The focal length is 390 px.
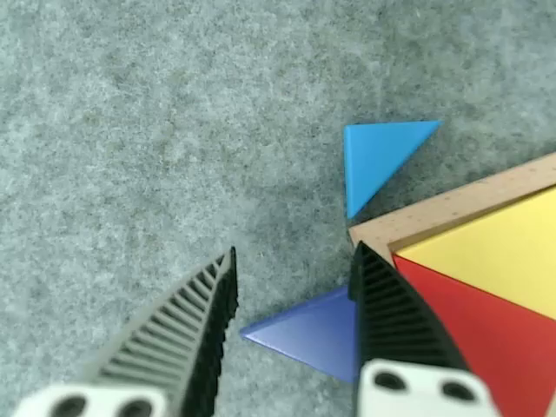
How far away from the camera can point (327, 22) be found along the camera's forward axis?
0.523ft

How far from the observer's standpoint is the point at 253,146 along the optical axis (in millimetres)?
160

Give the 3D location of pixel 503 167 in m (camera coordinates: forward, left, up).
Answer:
(0.153, -0.087, 0.018)

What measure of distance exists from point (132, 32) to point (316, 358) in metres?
0.153

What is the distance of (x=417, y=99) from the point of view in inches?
6.13

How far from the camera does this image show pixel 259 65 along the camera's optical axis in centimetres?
16.2

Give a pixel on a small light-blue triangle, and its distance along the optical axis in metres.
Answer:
[377, 155], 0.143 metres

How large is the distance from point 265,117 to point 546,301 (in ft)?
0.403

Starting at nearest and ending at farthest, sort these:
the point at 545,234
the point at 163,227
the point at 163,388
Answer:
the point at 163,388
the point at 545,234
the point at 163,227

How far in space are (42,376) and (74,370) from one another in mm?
14

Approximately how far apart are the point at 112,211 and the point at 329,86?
0.338 feet

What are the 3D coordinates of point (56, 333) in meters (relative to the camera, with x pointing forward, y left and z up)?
(0.164, 0.092, -0.050)

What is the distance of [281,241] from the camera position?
0.158m

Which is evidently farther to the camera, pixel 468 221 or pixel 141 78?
pixel 141 78

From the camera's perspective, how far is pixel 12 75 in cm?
17.2

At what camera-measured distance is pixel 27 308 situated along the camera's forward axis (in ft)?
0.542

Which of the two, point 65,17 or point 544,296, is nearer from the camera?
point 544,296

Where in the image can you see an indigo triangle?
(308, 334)

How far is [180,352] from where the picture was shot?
8.7cm
